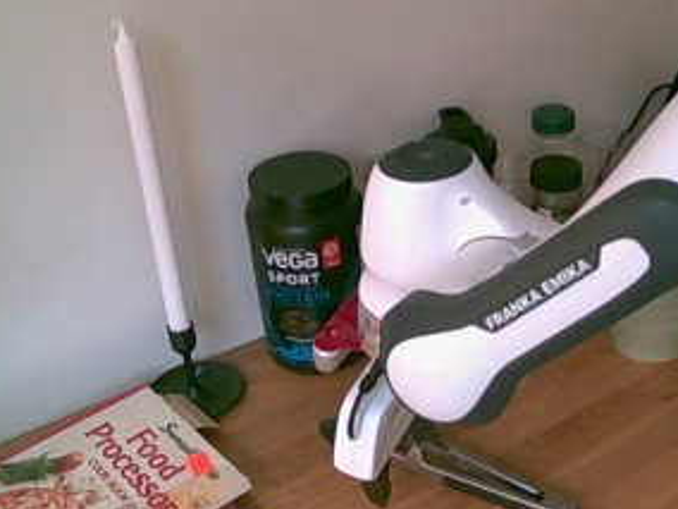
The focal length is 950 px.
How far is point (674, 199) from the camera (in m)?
0.51
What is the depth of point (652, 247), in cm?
51.2
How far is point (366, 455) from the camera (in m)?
0.74
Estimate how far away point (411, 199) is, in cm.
66.8
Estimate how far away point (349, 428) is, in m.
0.72
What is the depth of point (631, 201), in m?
0.51
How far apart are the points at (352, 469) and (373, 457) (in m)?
0.02
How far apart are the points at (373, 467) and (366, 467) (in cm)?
0.8
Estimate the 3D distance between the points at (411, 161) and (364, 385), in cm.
17.5
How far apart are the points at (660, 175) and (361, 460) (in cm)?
36.4
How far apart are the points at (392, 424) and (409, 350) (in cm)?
17.9
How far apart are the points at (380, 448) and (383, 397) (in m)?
0.05
